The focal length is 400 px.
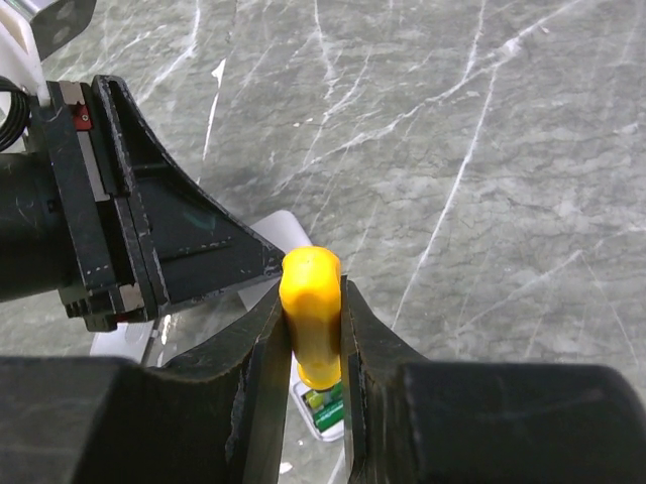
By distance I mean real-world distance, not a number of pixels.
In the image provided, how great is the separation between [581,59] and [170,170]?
11.85 inches

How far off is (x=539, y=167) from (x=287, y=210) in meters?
0.17

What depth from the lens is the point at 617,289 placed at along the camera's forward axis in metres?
0.23

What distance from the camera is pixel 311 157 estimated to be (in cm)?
28.5

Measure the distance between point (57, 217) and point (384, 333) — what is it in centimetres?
12.7

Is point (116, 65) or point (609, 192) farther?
point (116, 65)

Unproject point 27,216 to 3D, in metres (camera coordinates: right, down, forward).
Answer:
(-0.106, -0.008, 0.138)

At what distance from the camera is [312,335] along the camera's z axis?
0.401 ft

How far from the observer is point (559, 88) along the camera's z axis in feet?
0.93

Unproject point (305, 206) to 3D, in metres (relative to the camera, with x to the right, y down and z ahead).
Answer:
(-0.017, -0.023, 0.272)

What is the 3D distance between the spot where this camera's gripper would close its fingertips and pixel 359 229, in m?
0.12

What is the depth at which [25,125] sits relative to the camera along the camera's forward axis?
0.15 metres

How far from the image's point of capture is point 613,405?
32mm

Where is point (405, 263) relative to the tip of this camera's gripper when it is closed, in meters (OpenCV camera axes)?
(0.052, -0.004, 0.100)

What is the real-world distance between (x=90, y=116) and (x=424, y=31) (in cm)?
26.3

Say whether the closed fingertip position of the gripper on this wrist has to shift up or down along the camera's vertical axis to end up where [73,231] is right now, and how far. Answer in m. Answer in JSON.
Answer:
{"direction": "up", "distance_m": 0.021}

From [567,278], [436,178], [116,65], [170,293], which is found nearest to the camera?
[170,293]

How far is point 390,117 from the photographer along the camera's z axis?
0.29 meters

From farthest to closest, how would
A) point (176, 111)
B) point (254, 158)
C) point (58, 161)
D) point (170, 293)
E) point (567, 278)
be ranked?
point (176, 111), point (254, 158), point (567, 278), point (170, 293), point (58, 161)

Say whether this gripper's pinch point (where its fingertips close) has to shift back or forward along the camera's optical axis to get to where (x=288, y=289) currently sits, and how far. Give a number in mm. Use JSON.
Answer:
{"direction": "back", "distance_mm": 35}

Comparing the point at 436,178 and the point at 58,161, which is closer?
the point at 58,161

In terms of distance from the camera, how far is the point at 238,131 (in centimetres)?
30.1

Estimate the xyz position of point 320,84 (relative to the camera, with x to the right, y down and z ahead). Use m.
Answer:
(-0.008, -0.122, 0.309)

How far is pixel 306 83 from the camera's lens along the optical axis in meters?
0.31

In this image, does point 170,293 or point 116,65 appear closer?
point 170,293

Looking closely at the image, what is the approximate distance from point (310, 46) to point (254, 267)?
0.21 meters

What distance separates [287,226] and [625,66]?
271 millimetres
